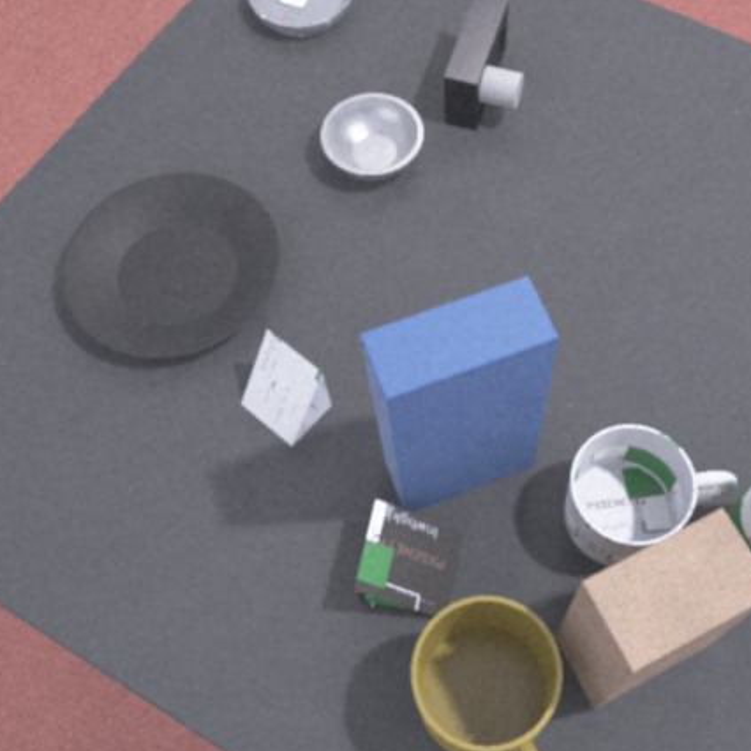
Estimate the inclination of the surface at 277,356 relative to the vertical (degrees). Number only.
36
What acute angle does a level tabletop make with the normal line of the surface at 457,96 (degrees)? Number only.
0
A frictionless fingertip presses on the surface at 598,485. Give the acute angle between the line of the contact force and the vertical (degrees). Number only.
0
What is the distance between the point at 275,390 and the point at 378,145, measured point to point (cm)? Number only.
23.9
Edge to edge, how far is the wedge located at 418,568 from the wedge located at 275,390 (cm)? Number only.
8.4
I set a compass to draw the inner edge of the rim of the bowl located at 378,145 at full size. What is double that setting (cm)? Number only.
7.4
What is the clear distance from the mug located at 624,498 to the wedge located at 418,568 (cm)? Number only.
7.0
